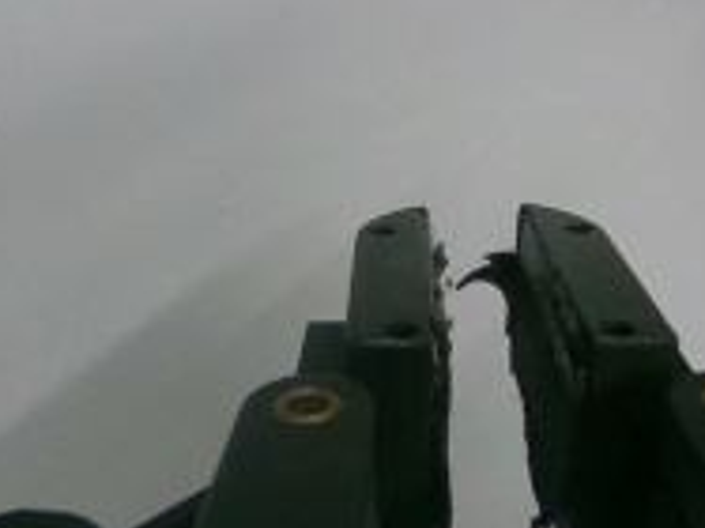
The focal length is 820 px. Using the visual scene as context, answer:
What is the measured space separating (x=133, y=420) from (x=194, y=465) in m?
0.012

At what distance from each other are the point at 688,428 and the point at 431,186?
92mm

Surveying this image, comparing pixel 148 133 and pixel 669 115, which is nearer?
pixel 148 133

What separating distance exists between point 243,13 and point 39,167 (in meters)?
0.048

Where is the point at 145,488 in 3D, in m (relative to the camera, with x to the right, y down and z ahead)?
(-0.031, 0.034, 0.125)

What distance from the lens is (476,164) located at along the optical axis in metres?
0.159

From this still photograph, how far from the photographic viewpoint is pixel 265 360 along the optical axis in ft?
0.446

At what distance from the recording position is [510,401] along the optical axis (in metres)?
0.143

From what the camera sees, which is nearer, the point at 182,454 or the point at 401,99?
the point at 182,454

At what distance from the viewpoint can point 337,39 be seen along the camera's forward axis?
161 mm

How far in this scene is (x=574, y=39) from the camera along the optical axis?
0.574 feet

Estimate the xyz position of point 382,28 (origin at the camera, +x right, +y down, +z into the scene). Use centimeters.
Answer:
(0.6, -4.7, 16.5)

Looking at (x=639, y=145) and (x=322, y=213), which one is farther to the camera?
(x=639, y=145)

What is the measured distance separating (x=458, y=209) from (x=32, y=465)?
84 mm

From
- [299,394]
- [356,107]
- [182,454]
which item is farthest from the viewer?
[356,107]

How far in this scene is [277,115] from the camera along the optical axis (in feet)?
0.501

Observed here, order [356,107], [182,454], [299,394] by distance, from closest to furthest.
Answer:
1. [299,394]
2. [182,454]
3. [356,107]

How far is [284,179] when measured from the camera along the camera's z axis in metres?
0.149

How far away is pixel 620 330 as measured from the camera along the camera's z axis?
3.12 inches

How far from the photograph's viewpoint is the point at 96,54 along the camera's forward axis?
149 millimetres

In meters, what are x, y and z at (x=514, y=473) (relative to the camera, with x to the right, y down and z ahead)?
(0.028, 0.036, 0.138)

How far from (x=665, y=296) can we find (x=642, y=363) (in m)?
0.089

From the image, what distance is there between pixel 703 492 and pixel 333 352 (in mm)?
42
